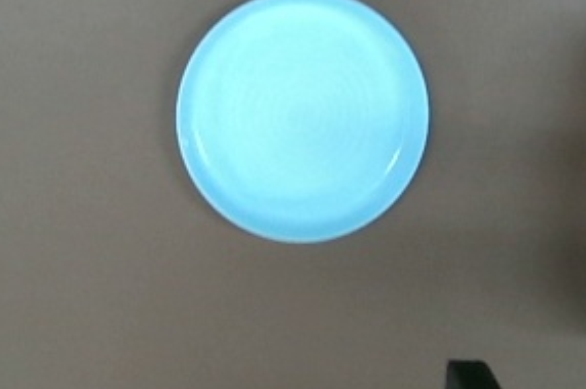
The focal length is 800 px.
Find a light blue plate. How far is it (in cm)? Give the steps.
Location: (302, 101)
Edge pixels: (177, 116), (427, 116)
Size in the image = 427 - 177 = 250 px
True size ~ 18.5 cm
Distance from the camera = focal length * true size / size in the image = 800 * 18.5 / 250 = 59.2 cm
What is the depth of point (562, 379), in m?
0.63
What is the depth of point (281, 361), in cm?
61.9
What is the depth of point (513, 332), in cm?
62.6
